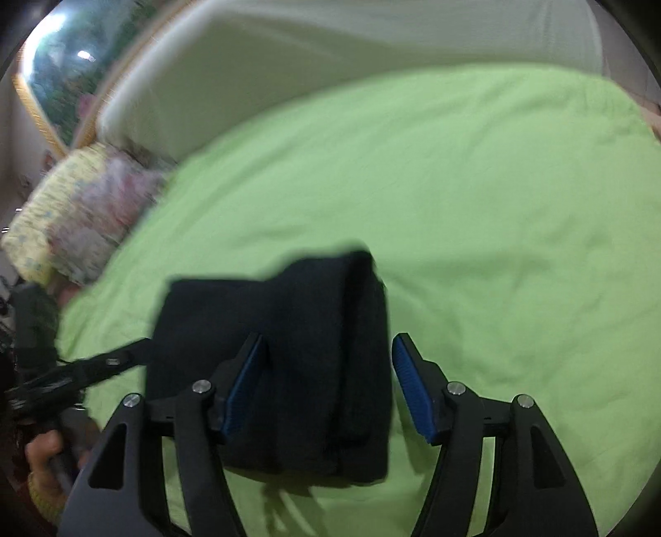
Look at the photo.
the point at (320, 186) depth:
31.3 cm
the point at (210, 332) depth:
15.4 cm
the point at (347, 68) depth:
36.5 cm
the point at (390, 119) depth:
32.7 cm
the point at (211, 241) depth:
34.6 cm
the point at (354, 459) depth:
11.4 cm
